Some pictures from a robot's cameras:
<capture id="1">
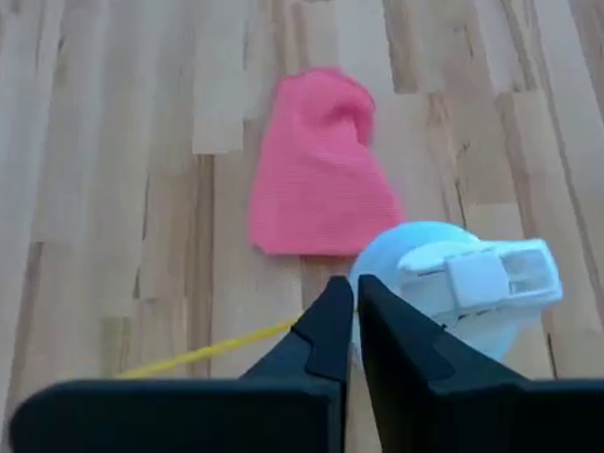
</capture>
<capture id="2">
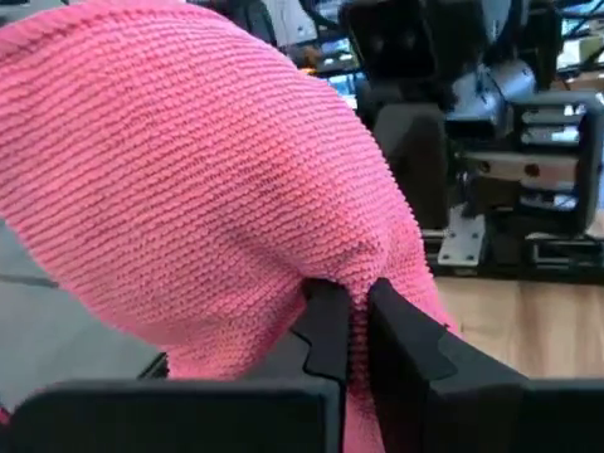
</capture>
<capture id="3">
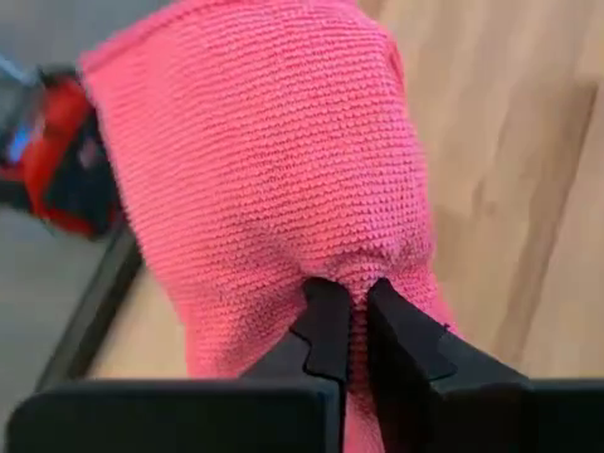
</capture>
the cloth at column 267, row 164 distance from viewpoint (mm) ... 94
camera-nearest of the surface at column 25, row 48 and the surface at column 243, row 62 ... surface at column 243, row 62
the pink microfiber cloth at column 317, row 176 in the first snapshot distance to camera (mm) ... 299
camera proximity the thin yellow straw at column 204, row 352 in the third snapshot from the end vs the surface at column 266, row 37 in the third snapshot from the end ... thin yellow straw at column 204, row 352 in the third snapshot from the end
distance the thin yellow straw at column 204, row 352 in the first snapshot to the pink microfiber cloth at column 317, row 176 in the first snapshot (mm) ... 153
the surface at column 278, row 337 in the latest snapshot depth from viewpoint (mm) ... 101
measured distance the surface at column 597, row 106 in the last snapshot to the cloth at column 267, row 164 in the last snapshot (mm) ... 318
